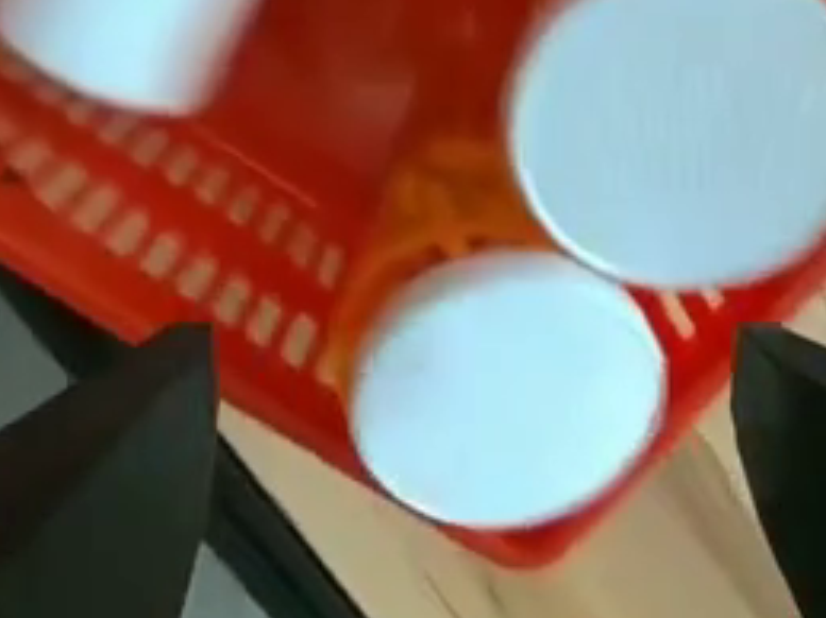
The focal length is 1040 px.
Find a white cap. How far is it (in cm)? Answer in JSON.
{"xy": [511, 358], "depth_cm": 14.4}
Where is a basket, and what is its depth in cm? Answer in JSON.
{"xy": [170, 199], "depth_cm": 19.0}
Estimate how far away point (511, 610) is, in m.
0.253
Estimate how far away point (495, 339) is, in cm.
14.3
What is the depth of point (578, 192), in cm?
13.6
